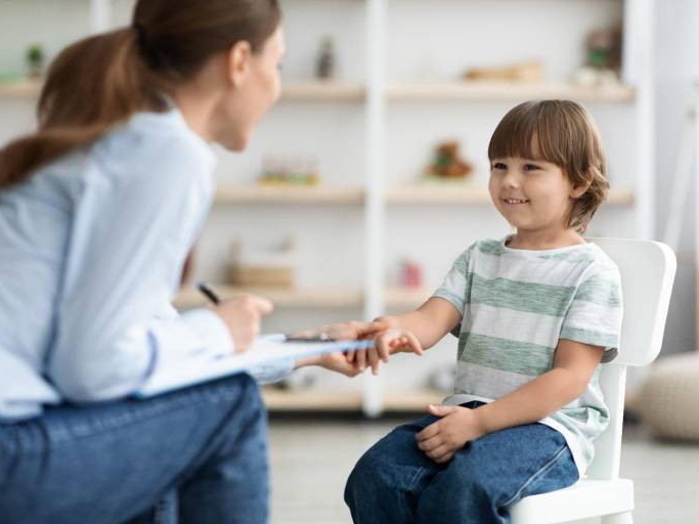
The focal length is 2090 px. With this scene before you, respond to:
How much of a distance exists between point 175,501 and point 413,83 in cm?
553

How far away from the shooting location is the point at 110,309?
2215 millimetres

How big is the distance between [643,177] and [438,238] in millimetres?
908

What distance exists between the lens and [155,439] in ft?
7.69

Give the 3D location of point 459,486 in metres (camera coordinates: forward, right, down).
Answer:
(2.70, 0.14, 0.29)

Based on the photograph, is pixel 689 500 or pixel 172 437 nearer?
pixel 172 437

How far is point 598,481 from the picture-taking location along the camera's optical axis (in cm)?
298

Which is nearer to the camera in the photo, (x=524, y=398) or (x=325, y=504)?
(x=524, y=398)

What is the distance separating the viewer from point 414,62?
320 inches

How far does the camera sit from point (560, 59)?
8.10m

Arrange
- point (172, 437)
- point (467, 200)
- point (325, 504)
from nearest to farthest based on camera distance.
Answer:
1. point (172, 437)
2. point (325, 504)
3. point (467, 200)

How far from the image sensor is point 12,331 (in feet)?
7.47

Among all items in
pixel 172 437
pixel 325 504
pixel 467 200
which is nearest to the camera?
pixel 172 437

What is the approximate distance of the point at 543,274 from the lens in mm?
3054

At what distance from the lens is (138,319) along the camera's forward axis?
2.26 m

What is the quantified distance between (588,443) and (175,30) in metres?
0.90

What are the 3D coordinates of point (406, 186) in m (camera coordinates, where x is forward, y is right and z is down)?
(8.01, 0.22, -0.29)

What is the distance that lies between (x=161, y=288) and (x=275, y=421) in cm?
566

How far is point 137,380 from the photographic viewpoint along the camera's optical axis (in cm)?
229

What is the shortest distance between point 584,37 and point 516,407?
538 centimetres

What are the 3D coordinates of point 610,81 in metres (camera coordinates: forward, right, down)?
(7.76, 0.97, -0.67)

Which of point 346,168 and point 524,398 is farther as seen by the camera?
point 346,168

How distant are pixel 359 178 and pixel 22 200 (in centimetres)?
584
